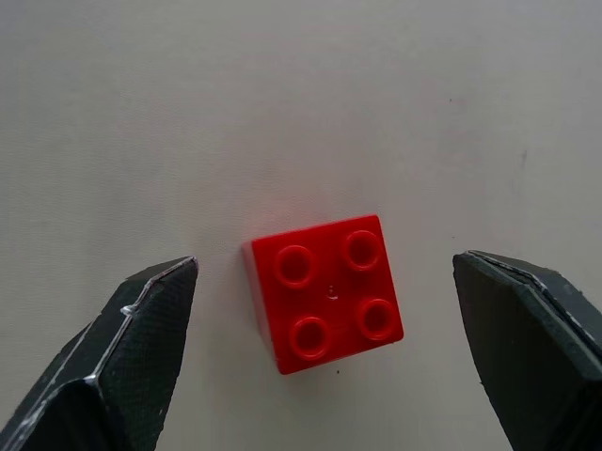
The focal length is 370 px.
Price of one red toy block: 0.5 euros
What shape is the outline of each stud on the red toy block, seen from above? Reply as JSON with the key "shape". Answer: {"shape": "round"}
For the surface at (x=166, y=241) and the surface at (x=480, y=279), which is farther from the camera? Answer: The surface at (x=166, y=241)
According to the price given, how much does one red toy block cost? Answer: One red toy block costs 0.5 euros.
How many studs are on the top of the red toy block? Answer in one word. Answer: Four
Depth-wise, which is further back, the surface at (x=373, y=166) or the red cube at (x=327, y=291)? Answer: The surface at (x=373, y=166)
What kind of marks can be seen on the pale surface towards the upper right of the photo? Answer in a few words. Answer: Small, faint dark smudges
